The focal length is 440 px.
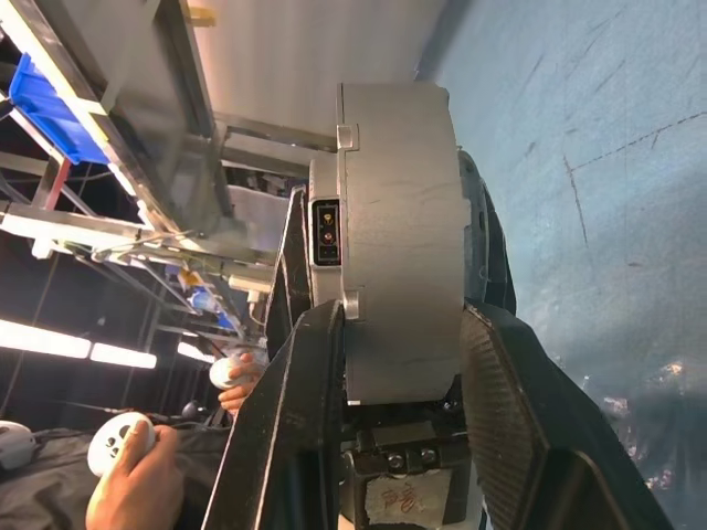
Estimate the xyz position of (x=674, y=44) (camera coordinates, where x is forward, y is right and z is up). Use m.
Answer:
(0.180, 0.135, 0.093)

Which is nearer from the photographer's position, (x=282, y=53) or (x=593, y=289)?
(x=593, y=289)

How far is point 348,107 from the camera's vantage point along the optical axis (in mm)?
104

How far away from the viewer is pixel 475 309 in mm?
87

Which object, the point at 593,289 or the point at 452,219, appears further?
the point at 593,289

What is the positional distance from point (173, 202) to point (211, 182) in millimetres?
274

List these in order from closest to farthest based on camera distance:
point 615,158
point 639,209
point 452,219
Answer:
point 452,219
point 639,209
point 615,158

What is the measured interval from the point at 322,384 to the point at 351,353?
29 millimetres

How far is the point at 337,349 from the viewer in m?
0.077

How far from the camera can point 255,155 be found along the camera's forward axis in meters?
1.094

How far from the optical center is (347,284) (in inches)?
3.59

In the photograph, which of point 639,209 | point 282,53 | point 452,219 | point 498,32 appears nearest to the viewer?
point 452,219

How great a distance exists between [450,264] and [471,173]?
28 mm

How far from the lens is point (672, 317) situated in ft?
0.507

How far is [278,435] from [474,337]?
0.140 ft

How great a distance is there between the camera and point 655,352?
0.158 metres

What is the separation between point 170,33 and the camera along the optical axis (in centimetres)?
69.0

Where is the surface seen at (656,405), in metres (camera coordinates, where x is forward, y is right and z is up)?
(0.154, 0.109, -0.050)

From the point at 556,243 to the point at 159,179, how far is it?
2.267ft

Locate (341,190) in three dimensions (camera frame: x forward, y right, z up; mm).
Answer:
(94, -2, 17)

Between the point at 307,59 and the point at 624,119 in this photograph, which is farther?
the point at 307,59

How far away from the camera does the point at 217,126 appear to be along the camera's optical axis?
38.62 inches

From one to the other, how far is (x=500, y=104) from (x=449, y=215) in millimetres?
302
